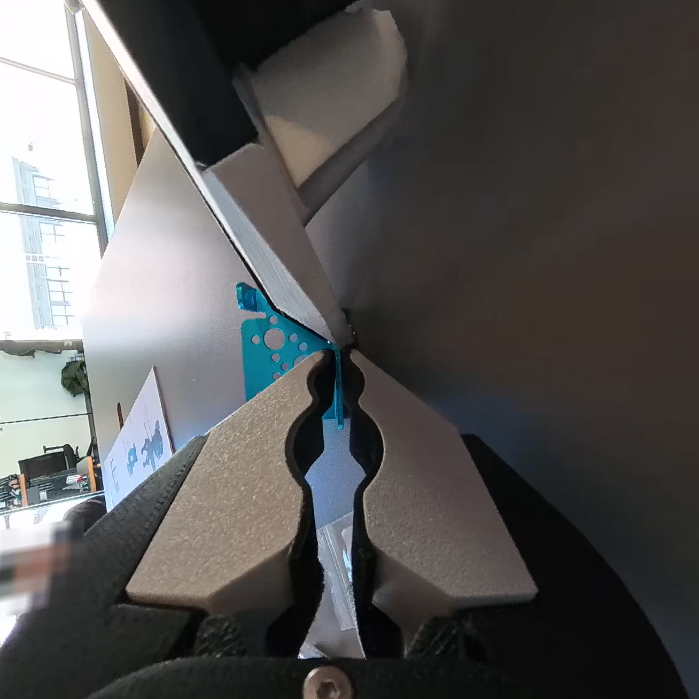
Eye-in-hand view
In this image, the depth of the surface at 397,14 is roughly 5.5 inches.
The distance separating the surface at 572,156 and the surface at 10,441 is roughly 147.7 inches.
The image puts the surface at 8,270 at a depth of 124.5 inches.
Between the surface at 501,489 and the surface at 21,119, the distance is 182.3 inches.
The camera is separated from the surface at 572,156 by 3.9 inches.
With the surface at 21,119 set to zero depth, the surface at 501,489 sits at -134.6 inches.
